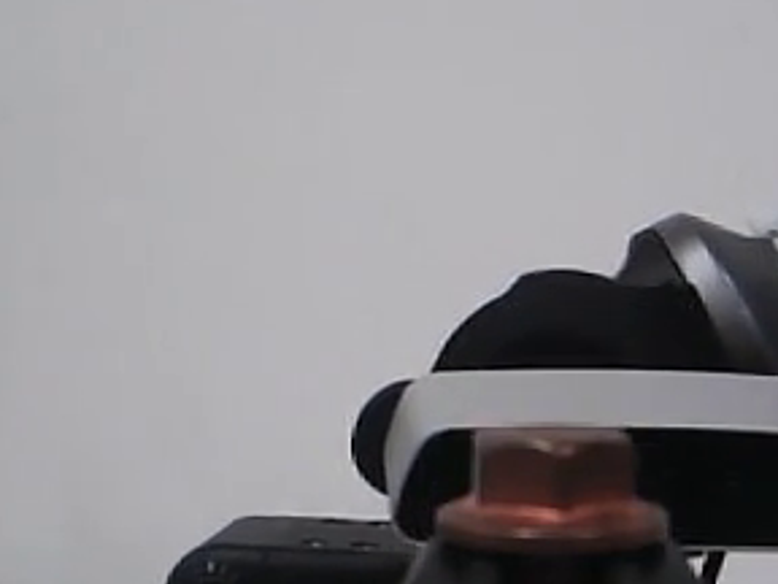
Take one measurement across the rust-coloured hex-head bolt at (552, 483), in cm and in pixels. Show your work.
Real size ≈ 1.1 cm
Opposite edges: (552, 428), (552, 552)
Size in the image = 552 - 428 = 124 px
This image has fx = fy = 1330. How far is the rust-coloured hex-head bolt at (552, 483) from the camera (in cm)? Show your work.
Depth = focal length × real size / size in the image = 1330 × 1.1 / 124 = 11.8 cm
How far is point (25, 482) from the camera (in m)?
0.88
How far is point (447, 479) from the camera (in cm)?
20.9
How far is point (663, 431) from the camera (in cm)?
20.4
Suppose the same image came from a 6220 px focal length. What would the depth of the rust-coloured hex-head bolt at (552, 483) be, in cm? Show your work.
Depth = focal length × real size / size in the image = 6220 × 1.1 / 124 = 55.2 cm
